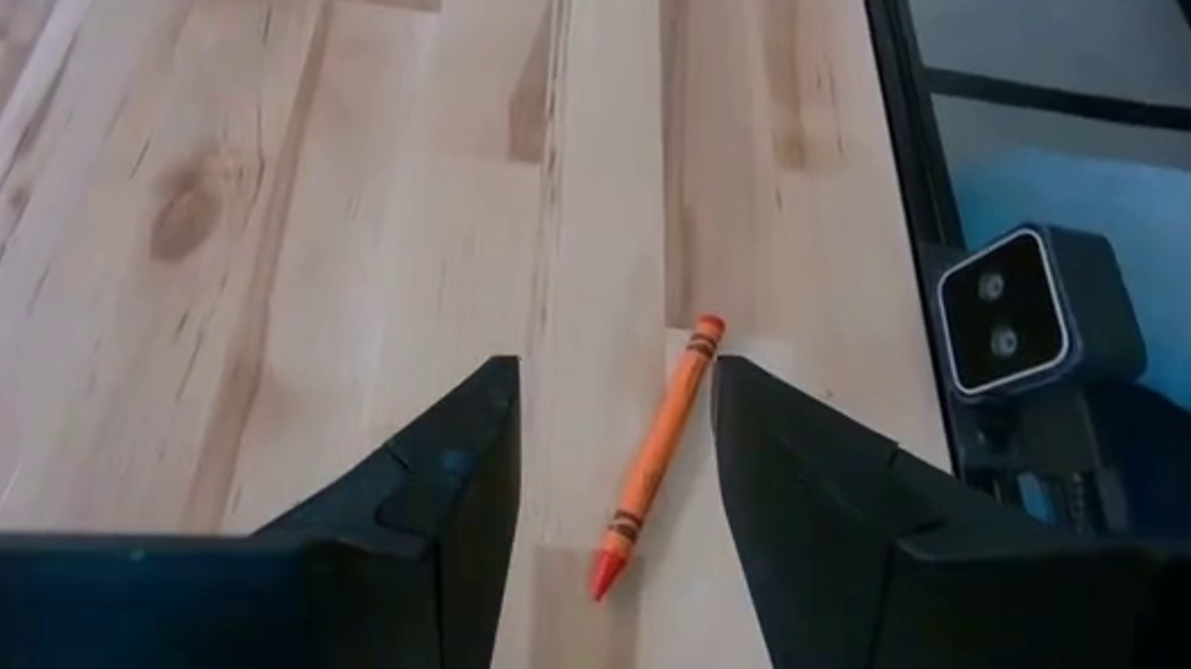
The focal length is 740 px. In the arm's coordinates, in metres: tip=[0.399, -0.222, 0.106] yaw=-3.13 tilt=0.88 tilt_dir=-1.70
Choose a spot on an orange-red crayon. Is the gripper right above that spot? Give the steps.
Orange-red crayon: at (656, 452)
Spot straight below the gripper: (529, 529)
Error right in the image ≈ 0.036 m
Error up in the image ≈ 0.022 m
Image right, in the arm's axes = (cos(yaw), sin(yaw)) = (cos(-3.13), sin(-3.13)) = (-1.000, -0.012)
Image up, in the arm's axes = (-sin(yaw), cos(yaw)) = (0.012, -1.000)
Move = error right · image right + error up · image up = 0.036 · (-1.000, -0.012) + 0.022 · (0.012, -1.000) = (-0.036, -0.022) m
New position = tip + move = (0.399, -0.222) + (-0.036, -0.022) = (0.363, -0.244) m
Length of the move = √((-0.036)² + (-0.022)²) = 0.042 m
Lined up (within 0.02 m)? 0.042 ≥ 0.02, so no
